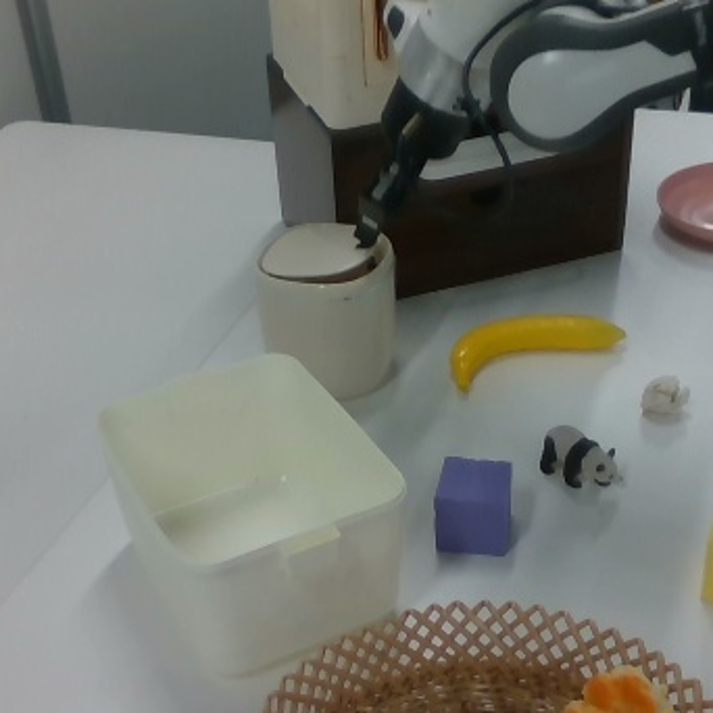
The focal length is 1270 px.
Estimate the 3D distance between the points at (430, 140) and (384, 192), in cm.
6.1
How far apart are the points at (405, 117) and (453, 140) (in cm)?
4.7
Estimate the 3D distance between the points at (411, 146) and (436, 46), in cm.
9.6
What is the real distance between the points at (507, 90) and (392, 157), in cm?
18.5
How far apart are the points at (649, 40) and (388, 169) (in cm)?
28.9
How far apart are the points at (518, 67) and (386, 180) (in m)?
0.212
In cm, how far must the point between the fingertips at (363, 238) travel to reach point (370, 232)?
2.5
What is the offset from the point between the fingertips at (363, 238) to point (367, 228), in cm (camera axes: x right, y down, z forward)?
0.4, -0.6, -2.6
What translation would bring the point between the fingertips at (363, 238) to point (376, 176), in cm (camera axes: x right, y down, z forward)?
1.0, -4.6, -6.7
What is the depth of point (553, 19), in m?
0.933
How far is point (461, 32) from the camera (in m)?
1.016
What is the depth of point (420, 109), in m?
1.080
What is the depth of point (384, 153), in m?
1.137
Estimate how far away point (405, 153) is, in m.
1.105
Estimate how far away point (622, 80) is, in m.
0.913
